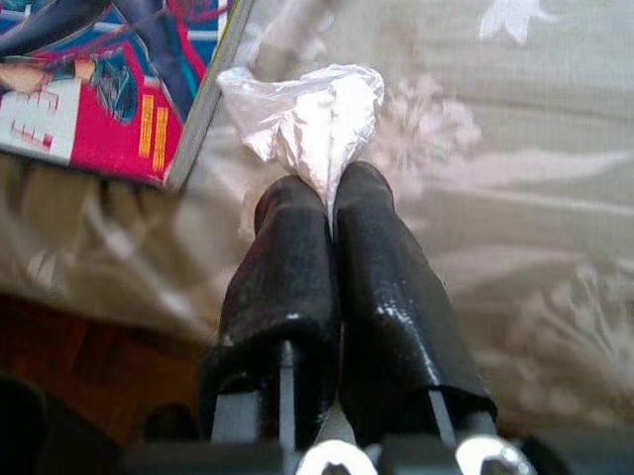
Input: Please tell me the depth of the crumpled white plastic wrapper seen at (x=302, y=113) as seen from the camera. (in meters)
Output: That's 0.139 meters.
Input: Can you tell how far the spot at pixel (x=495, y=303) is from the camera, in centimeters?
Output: Looks like 13.8 centimeters.
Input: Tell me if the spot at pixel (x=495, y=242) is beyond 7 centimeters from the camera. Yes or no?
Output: Yes.
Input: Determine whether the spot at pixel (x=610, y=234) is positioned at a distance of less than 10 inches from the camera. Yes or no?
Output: Yes.
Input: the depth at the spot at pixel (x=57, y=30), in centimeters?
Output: Depth: 17.3 centimeters.
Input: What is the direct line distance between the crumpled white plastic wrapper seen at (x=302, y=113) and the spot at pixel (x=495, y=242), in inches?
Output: Somewhere around 3.2 inches.
